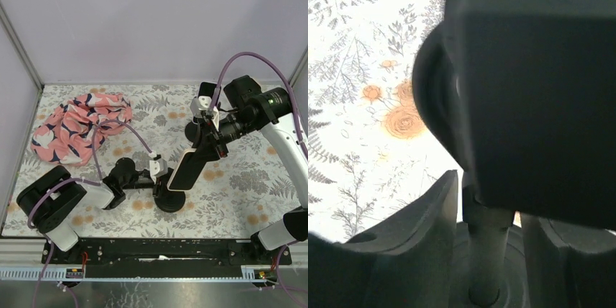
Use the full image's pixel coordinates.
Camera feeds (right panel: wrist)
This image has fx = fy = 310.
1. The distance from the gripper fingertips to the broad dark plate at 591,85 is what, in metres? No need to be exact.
Approx. 0.11 m.
